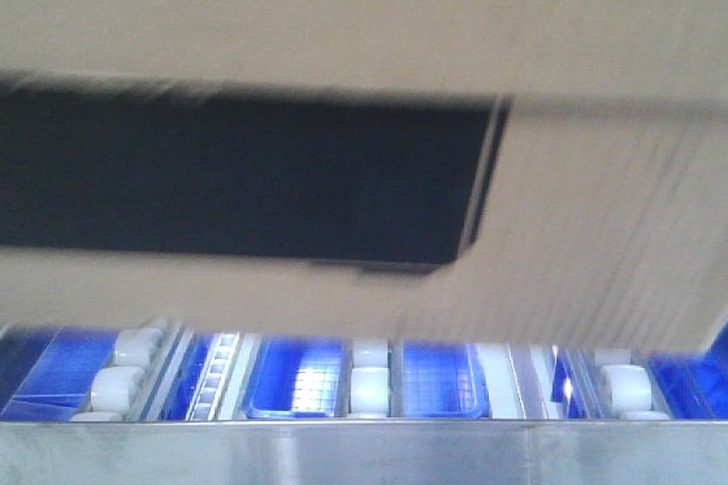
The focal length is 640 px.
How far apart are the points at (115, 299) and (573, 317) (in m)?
0.177
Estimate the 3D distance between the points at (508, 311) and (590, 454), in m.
0.120
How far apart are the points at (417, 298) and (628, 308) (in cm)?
8.3
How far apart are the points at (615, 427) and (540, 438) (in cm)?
3.7
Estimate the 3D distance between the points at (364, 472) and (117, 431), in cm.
12.5
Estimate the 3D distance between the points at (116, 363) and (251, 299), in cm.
20.5
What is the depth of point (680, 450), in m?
0.319
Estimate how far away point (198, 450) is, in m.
0.324
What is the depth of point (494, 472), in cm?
33.0
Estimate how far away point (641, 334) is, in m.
0.261
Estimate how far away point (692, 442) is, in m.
0.316
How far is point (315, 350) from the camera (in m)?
1.188
